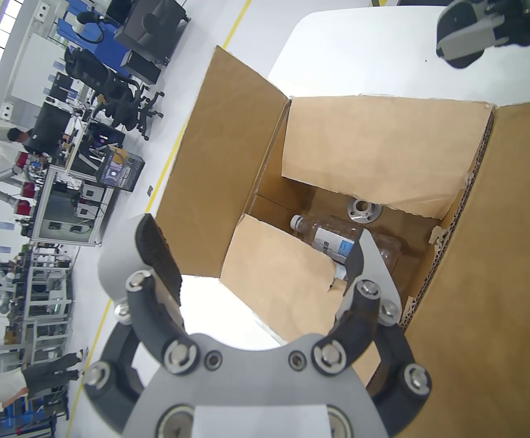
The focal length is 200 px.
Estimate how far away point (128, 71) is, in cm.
284.8
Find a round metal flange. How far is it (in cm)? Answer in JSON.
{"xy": [364, 210], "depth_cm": 33.8}
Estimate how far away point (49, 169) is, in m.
2.368
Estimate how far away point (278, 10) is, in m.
1.578
